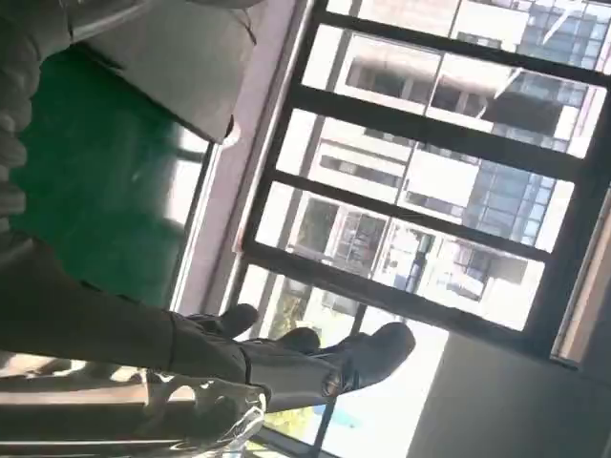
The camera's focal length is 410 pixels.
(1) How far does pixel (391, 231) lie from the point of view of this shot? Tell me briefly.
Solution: Estimated at 285 centimeters.
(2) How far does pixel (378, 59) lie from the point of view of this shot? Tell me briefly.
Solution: Estimated at 296 centimeters.
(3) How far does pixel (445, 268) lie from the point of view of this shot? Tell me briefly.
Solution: Estimated at 275 centimeters.
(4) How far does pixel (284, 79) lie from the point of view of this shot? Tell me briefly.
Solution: Estimated at 285 centimeters.
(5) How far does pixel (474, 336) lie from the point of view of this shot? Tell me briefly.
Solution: Estimated at 258 centimeters.
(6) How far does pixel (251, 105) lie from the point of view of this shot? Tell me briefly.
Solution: Estimated at 270 centimeters.
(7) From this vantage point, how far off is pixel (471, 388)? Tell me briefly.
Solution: I'd estimate 254 centimeters.
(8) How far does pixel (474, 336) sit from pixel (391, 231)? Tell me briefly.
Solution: They're about 85 centimeters apart.
